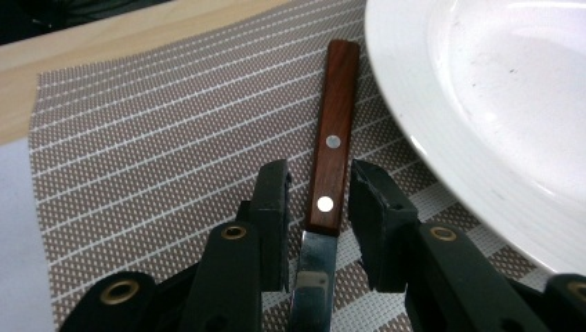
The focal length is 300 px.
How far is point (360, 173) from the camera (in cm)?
9.0
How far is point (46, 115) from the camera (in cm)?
13.8
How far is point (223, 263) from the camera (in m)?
0.059
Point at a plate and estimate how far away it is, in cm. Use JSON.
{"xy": [478, 61], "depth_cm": 14.7}
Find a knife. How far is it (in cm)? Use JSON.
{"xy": [311, 303], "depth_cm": 8.5}
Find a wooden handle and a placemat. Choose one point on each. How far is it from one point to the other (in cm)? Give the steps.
Wooden handle: at (335, 126), depth ≈ 12.6 cm
Placemat: at (162, 123), depth ≈ 13.4 cm
Difference across the image ≈ 7.6 cm
Depth difference = 13.4 - 12.6 = 0.8 cm
Total distance = √(difference across the image² + depth difference²) = √(7.6² + 0.8²) = 7.6 cm
